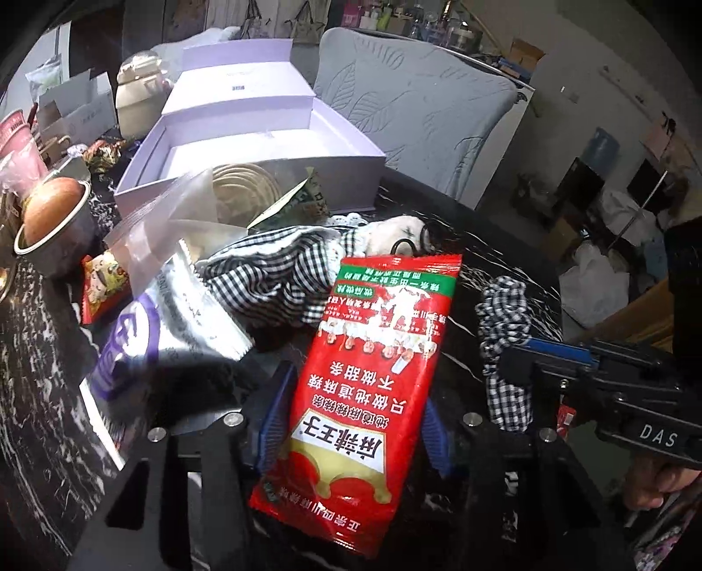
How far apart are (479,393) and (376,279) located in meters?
0.113

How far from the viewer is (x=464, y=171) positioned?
18.76 inches

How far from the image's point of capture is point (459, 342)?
0.179 m

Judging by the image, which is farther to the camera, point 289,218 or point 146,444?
point 289,218

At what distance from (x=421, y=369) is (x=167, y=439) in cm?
9.0

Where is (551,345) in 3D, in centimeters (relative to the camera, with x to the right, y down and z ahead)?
(11.4, 2.8, 12.0)

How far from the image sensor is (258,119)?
0.306m

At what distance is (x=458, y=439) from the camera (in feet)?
0.229

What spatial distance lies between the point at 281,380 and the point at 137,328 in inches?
2.58

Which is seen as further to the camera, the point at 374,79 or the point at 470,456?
the point at 374,79

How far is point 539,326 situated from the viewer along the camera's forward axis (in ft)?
0.670

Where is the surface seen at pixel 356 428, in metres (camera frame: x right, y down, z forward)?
(0.002, 0.047, 0.089)

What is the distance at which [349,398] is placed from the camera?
0.095 m

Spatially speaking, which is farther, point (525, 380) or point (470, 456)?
point (525, 380)

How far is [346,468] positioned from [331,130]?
0.331 metres

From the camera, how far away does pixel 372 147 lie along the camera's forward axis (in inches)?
8.55

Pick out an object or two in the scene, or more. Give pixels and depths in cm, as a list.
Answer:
- black marble table [505,264]: 24.6 cm
- white plush toy [395,233]: 14.2 cm
- pale leaf-patterned cover [417,106]: 44.4 cm
- checked cloth [281,272]: 13.2 cm
- red snack packet [364,395]: 9.4 cm
- silver pouch [184,316]: 9.5 cm

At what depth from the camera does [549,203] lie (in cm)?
181.3
